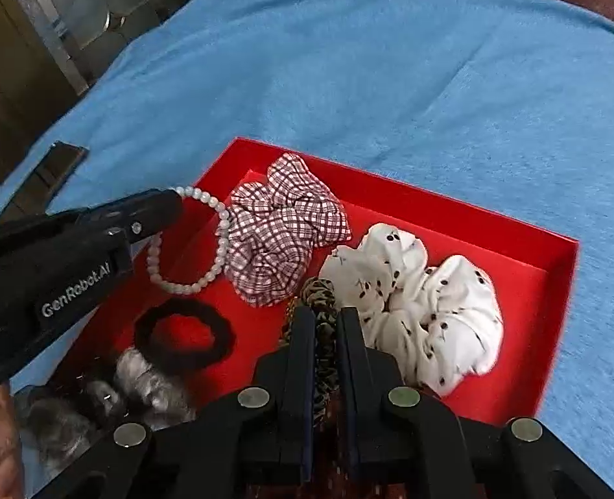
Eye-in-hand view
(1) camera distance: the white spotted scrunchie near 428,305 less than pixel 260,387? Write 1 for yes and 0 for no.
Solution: 0
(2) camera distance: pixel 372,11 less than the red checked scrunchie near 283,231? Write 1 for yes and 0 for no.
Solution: 0
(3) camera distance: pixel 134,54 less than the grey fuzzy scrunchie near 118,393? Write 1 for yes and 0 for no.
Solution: 0
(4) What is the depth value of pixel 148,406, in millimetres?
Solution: 166 millimetres
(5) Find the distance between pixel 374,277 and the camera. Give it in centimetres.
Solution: 18.7 centimetres
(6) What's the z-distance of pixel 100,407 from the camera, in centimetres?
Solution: 16.7 centimetres
